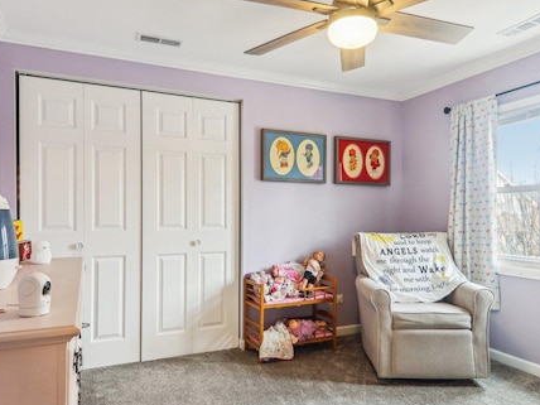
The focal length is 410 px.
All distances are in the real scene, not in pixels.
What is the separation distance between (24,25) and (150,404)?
251cm

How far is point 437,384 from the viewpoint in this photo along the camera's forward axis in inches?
107

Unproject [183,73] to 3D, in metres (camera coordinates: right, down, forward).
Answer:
(-0.67, -1.00, 3.35)

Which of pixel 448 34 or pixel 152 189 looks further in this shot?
pixel 152 189

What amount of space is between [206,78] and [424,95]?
80.7 inches

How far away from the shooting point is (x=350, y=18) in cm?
197

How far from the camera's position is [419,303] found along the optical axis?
302 cm

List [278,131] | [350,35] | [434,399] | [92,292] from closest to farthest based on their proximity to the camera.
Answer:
1. [350,35]
2. [434,399]
3. [92,292]
4. [278,131]

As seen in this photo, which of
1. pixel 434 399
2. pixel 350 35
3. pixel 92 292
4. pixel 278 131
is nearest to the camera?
pixel 350 35

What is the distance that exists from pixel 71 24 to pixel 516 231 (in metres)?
3.46

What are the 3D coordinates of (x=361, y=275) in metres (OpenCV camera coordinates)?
(0.75, 0.60, 3.32)

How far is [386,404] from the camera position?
2435mm

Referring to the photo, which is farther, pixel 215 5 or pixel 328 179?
pixel 328 179

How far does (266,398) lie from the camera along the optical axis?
254cm

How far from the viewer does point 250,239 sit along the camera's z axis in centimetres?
353

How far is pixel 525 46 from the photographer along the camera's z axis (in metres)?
2.95

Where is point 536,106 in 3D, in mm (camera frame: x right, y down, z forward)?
(1929, -689, 2978)

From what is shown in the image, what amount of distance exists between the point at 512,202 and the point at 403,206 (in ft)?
3.77

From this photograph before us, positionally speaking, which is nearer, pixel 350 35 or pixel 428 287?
pixel 350 35

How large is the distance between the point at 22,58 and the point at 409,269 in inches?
125

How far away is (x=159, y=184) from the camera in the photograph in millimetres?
3276

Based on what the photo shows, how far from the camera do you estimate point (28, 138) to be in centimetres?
293

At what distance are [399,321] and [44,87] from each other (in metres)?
2.92
